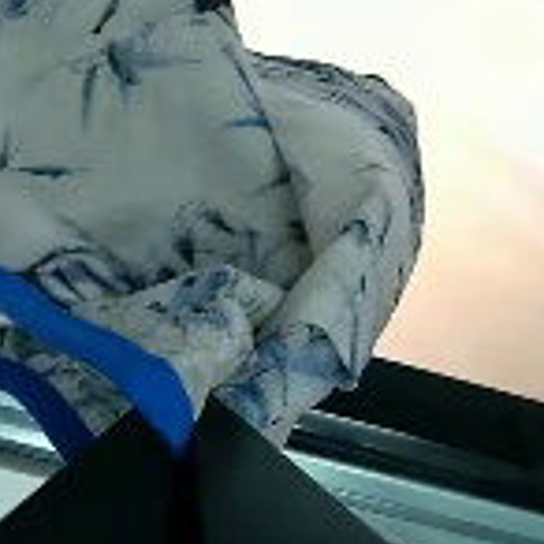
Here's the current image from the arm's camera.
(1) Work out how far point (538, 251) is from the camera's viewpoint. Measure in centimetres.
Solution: 42.0 centimetres
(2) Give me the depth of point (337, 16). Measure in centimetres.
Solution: 38.4 centimetres
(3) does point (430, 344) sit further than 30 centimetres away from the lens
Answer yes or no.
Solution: yes
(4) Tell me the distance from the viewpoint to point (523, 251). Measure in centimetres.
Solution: 41.9 centimetres
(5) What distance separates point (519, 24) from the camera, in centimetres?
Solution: 39.4 centimetres
